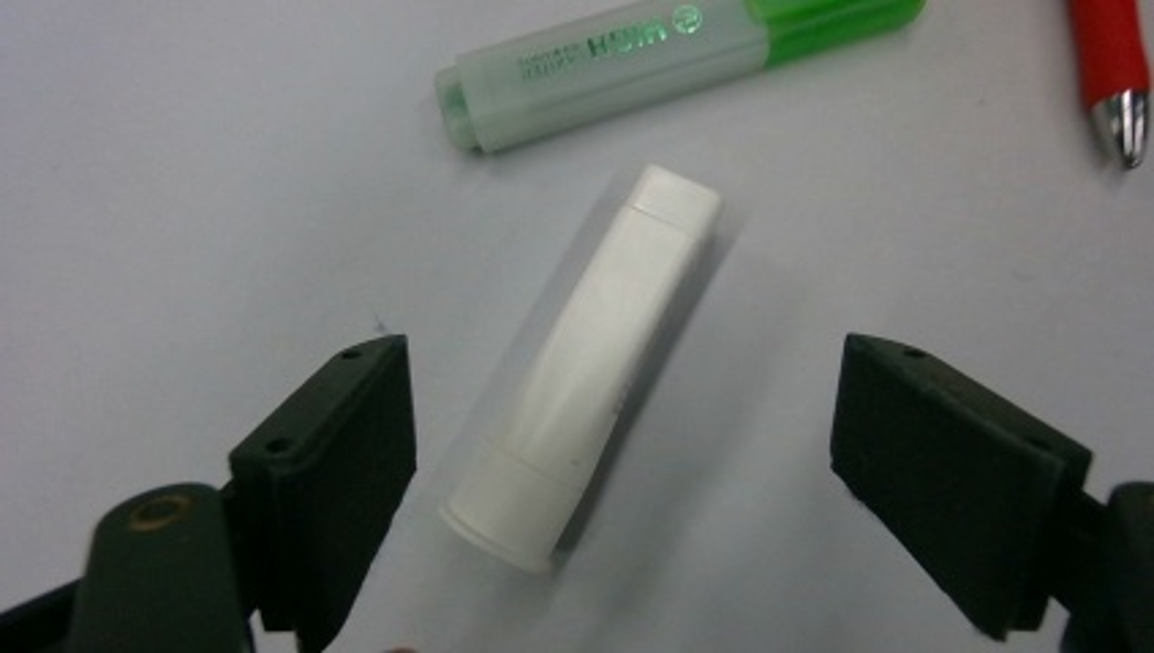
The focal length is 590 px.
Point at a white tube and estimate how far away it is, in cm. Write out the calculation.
Pixel: (515, 499)
Opposite edges: (489, 550), (671, 175)
Apparent size = sqrt((671 - 489)**2 + (550 - 175)**2) = 417 px
True size ~ 8.8 cm
Distance = focal length * true size / apparent size = 590 * 8.8 / 417 = 12.5 cm
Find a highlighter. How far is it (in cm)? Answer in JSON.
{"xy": [643, 53], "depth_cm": 14.4}
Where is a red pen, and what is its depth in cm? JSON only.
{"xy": [1109, 34], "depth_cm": 13.6}
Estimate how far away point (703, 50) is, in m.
0.144
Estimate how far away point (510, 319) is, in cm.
14.9
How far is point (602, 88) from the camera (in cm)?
14.6
